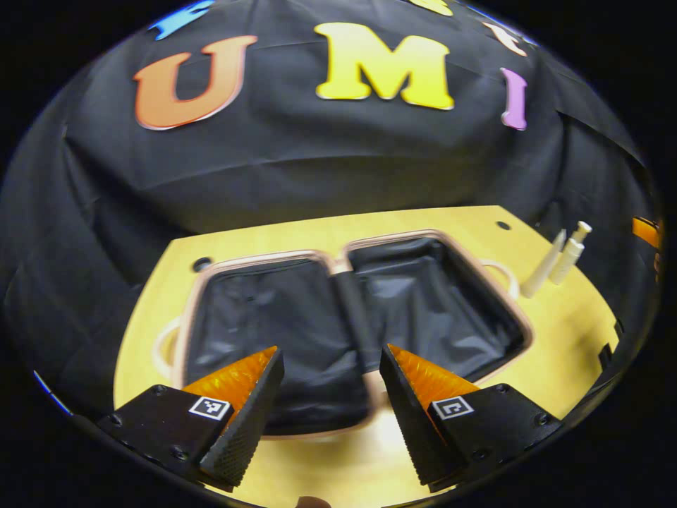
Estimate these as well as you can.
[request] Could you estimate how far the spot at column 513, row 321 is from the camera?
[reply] Around 0.236 metres.
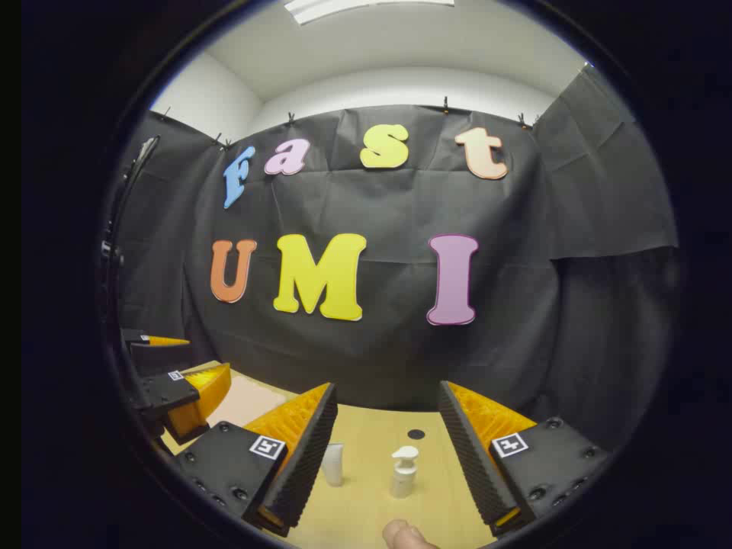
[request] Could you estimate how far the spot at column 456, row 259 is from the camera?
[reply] Around 0.726 metres.
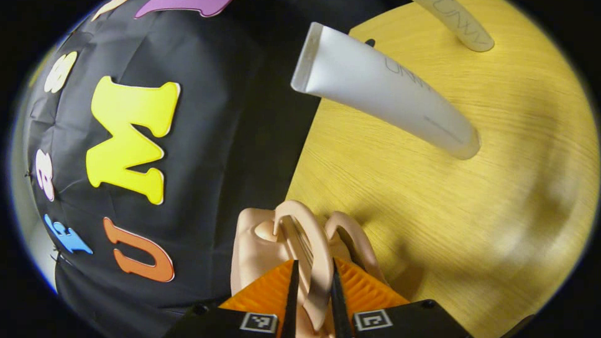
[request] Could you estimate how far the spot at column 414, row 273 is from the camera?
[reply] Around 0.177 metres.
